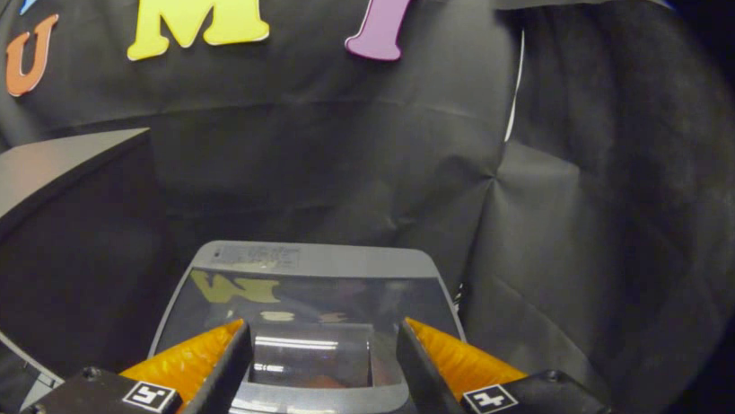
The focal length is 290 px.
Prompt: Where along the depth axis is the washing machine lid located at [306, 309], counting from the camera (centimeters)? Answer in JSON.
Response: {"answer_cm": 34.4}

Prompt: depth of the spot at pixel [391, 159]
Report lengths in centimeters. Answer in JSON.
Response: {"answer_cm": 77.2}

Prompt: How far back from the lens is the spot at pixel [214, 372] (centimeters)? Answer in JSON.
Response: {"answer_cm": 8.0}

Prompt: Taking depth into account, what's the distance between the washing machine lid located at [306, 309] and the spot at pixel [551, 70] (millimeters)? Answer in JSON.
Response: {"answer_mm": 731}

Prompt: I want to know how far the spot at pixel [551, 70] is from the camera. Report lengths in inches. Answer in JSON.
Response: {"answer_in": 18.9}

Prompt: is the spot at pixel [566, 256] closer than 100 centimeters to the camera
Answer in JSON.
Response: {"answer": true}

